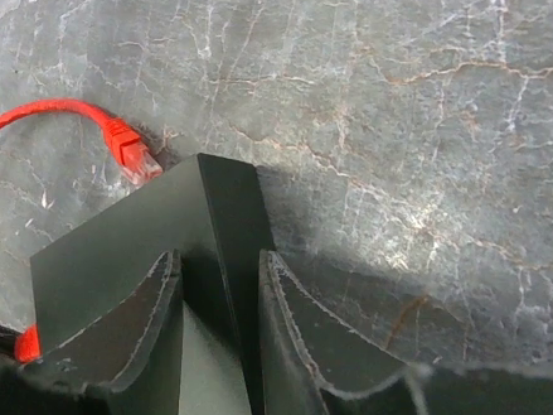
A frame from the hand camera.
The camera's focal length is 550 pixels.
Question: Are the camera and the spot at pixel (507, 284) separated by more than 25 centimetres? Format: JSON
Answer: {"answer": false}

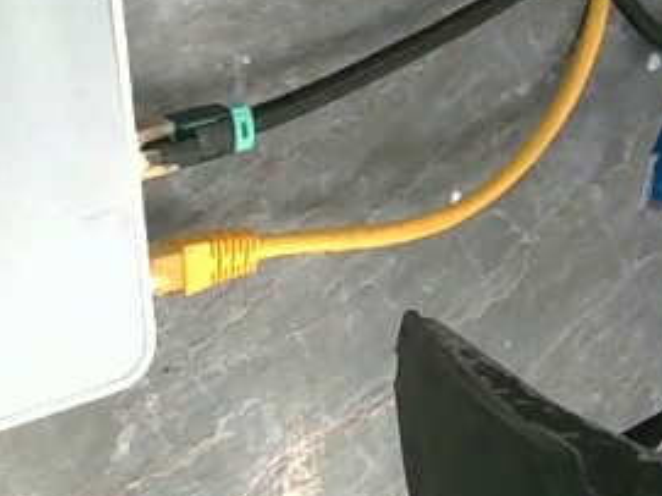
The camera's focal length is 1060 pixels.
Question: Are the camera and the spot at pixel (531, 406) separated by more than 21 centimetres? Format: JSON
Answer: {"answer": false}

